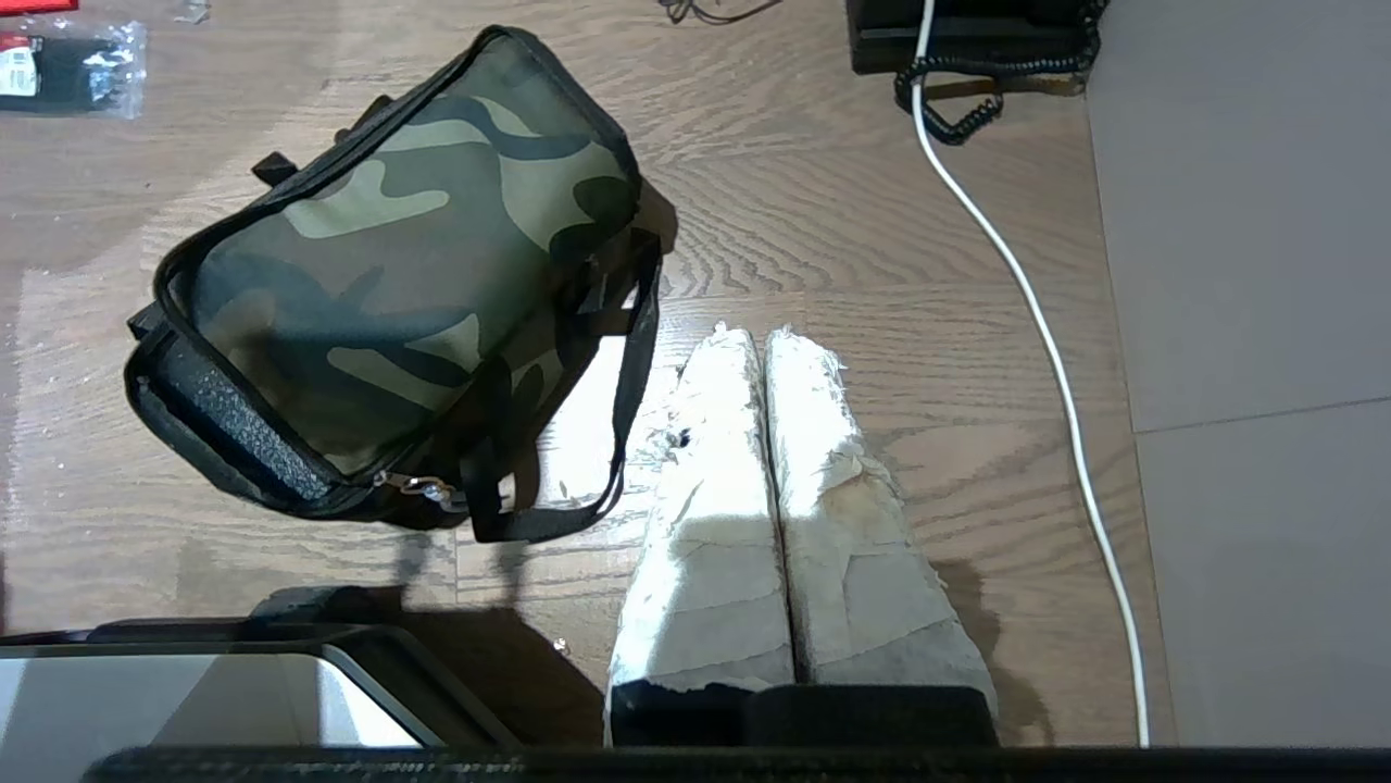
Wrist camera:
the bag observed depth: 0.48 metres
the bag measured width: 0.35 metres
